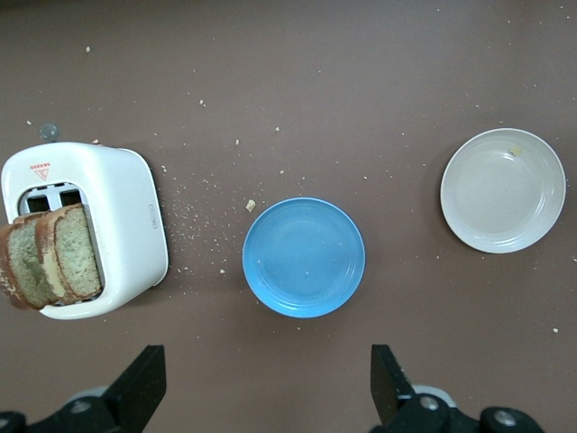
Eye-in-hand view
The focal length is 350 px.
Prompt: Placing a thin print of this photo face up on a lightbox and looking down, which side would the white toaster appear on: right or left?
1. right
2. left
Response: 2

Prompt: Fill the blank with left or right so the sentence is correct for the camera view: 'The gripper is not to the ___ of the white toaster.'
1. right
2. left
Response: 2

